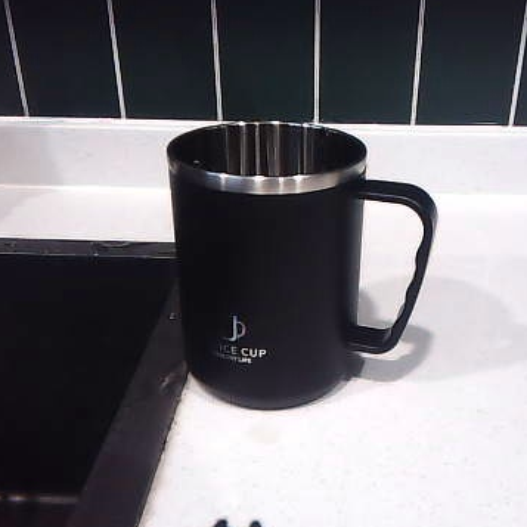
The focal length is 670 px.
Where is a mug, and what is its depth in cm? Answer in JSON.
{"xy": [267, 267], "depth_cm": 26.3}
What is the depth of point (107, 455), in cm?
27.0
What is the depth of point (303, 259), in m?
0.26
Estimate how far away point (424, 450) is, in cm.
28.0
